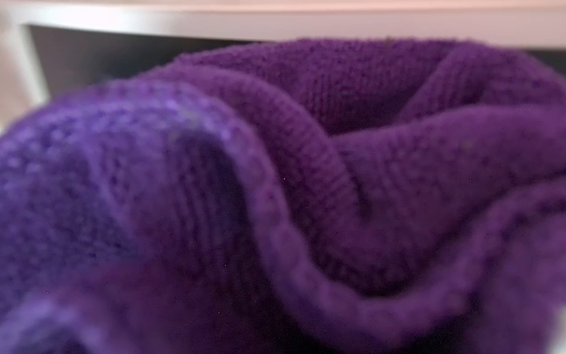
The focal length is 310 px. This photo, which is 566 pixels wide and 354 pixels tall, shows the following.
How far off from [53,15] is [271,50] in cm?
11.8

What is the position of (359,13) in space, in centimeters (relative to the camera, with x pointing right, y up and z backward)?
(2.0, 3.9, -7.4)

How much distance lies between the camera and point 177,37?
10.5 centimetres

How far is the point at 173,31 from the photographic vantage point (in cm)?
10.5

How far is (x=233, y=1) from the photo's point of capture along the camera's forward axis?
0.298 feet

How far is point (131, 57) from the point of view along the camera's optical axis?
12.0cm

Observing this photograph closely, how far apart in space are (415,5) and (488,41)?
0.061 feet

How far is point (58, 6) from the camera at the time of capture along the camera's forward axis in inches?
5.16

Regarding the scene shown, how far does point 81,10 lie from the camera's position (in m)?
0.125

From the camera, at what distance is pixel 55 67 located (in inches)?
5.87

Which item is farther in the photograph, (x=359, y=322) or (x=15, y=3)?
(x=15, y=3)

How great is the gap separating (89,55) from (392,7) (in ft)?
0.404

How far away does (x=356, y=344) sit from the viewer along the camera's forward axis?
6.8 centimetres

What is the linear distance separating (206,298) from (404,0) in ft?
0.260

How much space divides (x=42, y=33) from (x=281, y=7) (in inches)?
4.83

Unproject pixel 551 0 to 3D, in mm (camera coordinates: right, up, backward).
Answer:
(56, 34, -55)

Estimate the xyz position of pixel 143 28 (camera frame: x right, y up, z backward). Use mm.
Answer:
(-49, 50, -112)

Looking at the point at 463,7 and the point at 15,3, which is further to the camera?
the point at 15,3

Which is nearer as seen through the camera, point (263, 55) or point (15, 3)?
point (263, 55)

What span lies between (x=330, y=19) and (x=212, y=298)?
0.070 m

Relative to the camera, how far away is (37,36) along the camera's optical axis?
0.147 meters
